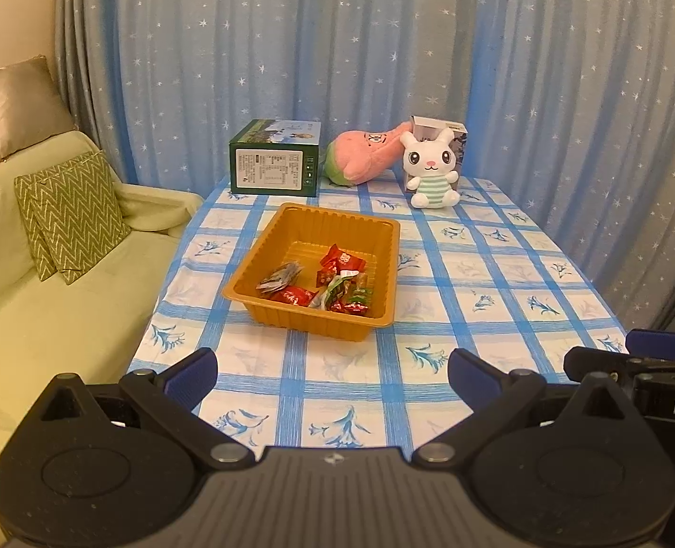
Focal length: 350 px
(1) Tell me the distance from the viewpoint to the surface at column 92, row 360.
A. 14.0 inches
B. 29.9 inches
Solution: B
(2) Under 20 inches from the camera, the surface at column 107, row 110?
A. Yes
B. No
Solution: B
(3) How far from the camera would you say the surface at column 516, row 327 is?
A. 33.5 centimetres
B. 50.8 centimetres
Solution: B
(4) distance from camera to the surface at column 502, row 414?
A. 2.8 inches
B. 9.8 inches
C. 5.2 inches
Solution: A
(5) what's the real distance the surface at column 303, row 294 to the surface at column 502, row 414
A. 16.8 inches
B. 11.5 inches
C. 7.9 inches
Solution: A
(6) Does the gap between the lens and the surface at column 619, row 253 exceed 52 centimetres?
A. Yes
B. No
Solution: A
